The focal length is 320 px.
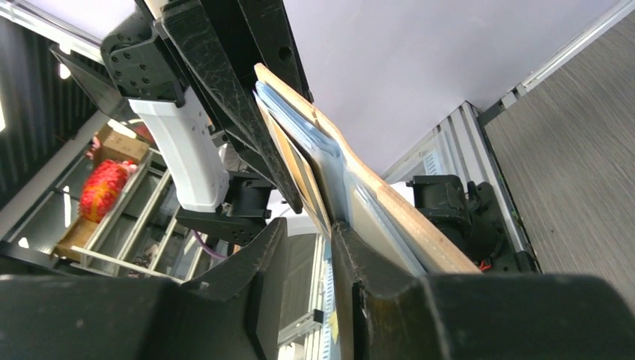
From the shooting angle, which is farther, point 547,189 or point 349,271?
point 547,189

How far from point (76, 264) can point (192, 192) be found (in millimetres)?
3724

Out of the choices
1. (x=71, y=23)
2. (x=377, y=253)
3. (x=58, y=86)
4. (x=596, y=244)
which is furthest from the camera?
(x=58, y=86)

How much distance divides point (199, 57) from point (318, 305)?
0.76 m

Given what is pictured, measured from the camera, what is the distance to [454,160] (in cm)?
60.6

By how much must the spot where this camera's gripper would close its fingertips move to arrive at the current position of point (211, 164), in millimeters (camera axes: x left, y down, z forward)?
(115, -41, 227)

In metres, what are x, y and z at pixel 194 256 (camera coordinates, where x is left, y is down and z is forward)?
(1.380, 0.842, 3.740)

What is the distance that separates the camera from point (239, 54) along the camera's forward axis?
0.18 m

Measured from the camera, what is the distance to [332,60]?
611 mm

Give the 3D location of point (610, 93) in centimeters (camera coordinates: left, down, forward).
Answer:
(-37.0, -11.3, 39.9)

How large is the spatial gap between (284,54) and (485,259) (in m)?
0.40

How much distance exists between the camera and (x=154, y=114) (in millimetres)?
313

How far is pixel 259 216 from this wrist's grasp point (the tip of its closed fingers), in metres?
0.29

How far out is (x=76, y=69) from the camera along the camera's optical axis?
1.749 feet

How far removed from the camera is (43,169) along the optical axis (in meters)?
3.66

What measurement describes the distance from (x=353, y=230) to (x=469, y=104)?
624 millimetres

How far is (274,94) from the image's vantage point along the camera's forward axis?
135mm

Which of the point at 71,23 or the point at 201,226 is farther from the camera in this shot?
the point at 71,23

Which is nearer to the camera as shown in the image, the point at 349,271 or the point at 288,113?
the point at 349,271

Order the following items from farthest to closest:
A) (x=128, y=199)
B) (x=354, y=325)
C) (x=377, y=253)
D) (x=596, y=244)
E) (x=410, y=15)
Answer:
1. (x=128, y=199)
2. (x=410, y=15)
3. (x=596, y=244)
4. (x=377, y=253)
5. (x=354, y=325)

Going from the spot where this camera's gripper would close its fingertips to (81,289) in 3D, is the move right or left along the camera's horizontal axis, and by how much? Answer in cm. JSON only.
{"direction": "left", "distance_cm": 2.1}

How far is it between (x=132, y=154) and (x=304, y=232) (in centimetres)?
402.9

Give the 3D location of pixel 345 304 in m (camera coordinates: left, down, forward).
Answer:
(-0.009, 0.033, 0.088)

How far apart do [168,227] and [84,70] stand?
3521mm

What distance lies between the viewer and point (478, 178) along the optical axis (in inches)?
20.97

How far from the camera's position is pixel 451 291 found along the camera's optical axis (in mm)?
33

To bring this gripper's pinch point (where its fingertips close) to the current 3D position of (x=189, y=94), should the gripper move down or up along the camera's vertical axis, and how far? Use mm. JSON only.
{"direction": "up", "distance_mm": 105}
